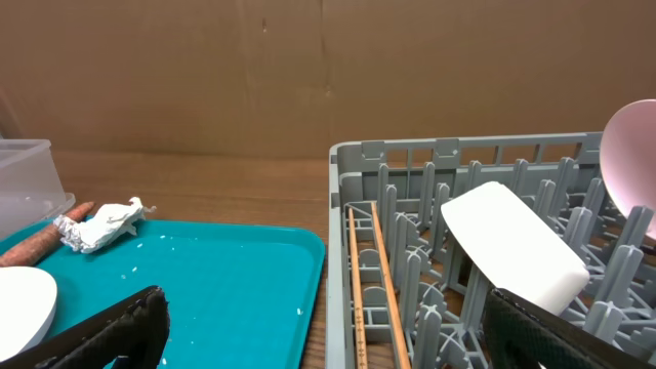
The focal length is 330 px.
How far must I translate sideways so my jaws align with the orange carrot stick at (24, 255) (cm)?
34.5 cm to the left, roughly.
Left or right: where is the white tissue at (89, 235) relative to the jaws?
The answer is left.
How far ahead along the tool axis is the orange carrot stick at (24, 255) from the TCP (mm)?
233 mm along the approach axis.
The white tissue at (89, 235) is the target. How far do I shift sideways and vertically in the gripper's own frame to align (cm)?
Move 28.1 cm to the left and 14.7 cm down.
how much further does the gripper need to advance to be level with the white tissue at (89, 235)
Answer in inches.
About 10.1 in along the axis.
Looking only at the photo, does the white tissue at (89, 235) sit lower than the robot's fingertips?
No.
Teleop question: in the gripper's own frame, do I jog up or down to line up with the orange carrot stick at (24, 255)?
It's down in the gripper's frame.
